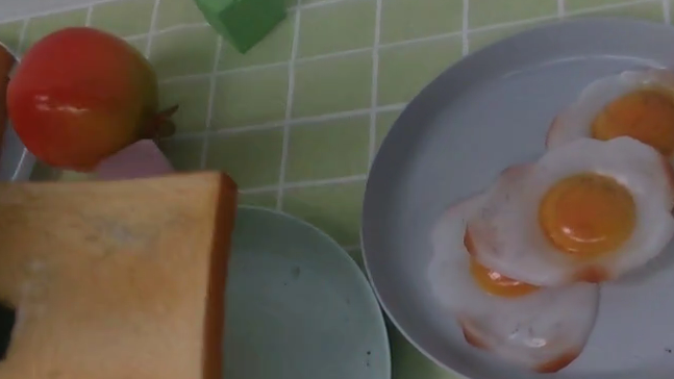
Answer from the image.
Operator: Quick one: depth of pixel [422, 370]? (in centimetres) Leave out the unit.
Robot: 41.0
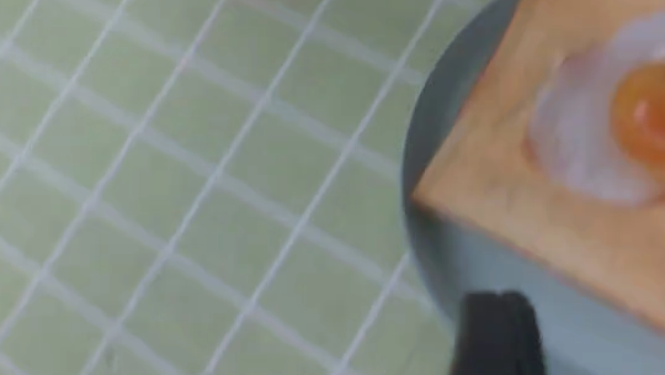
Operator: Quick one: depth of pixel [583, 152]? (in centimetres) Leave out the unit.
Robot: 39.4
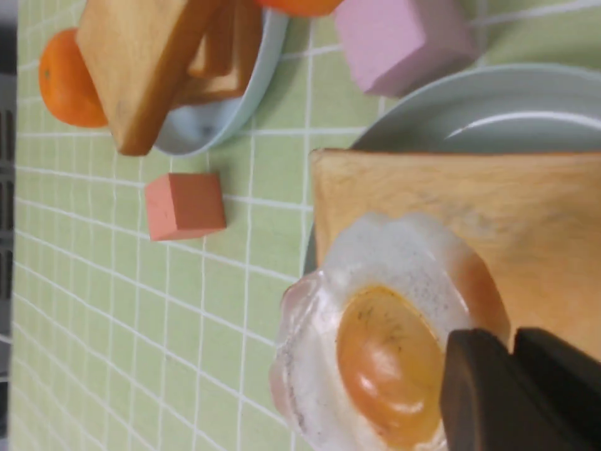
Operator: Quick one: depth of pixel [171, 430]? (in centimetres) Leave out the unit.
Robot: 40.5
